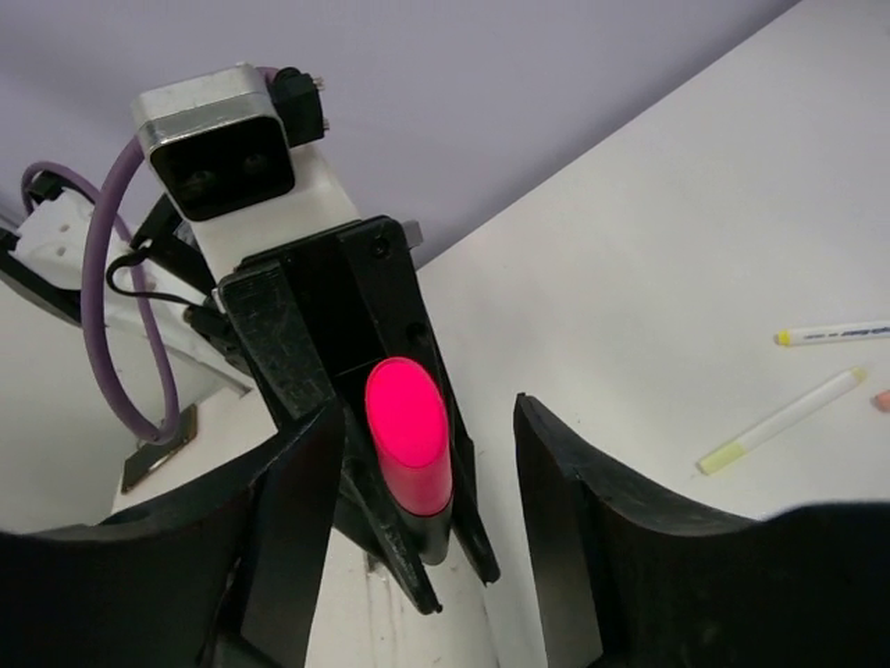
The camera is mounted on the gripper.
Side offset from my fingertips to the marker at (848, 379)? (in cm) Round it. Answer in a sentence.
Taken left-right from the claw, the marker at (848, 379) is located 28 centimetres right.
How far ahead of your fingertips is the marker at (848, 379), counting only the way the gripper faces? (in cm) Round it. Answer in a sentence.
In the pointing direction, the distance still to close between the jaws and the marker at (848, 379) is 13 centimetres.
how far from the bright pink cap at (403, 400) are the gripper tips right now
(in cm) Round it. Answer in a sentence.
Distance from the claw tips to the bright pink cap at (403, 400) is estimated at 3 centimetres.
